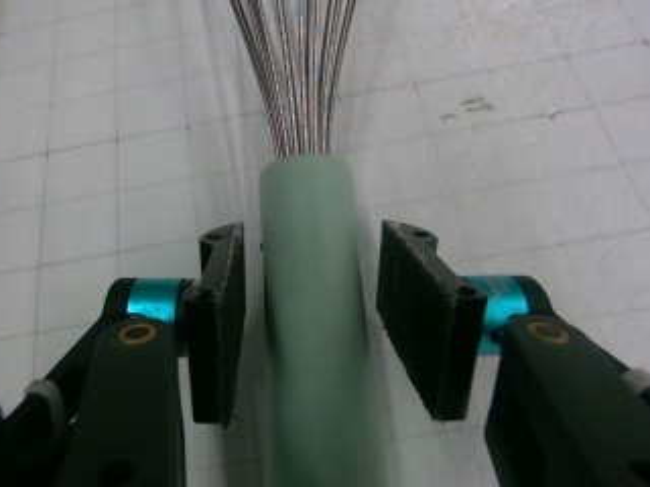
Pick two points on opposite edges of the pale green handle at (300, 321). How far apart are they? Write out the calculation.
True span ≈ 1.8 cm
Edge pixels: (266, 323), (363, 320)
Span in pixels = sqrt((363 - 266)^2 + (323 - 320)^2) = 97 px
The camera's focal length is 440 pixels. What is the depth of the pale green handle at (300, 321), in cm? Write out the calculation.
Distance from the camera = focal length * true span / span in pixels = 440 * 1.8 / 97 = 8.2 cm
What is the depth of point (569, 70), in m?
0.133
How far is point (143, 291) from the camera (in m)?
0.077
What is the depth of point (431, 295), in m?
0.073
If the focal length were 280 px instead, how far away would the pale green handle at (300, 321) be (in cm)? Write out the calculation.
Distance from the camera = focal length * true span / span in pixels = 280 * 1.8 / 97 = 5.2 cm
